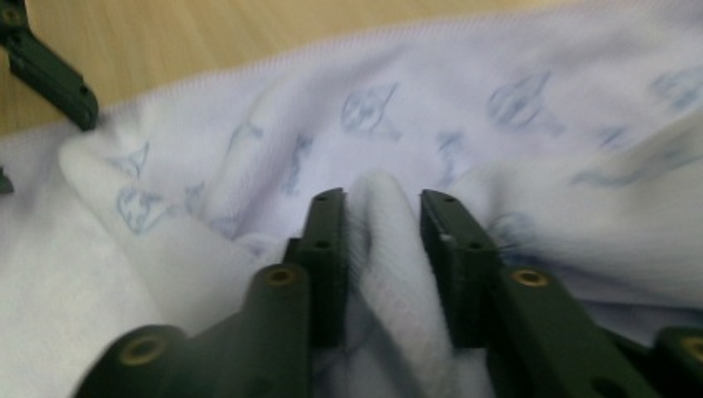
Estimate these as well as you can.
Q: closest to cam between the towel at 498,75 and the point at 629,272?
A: The point at 629,272
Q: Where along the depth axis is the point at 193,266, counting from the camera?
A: 10.6 centimeters
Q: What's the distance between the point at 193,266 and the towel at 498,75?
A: 14.1 centimeters
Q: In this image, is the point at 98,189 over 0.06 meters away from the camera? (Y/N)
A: Y
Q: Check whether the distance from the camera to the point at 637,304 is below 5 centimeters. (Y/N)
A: N
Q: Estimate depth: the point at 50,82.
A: 15.7 centimeters
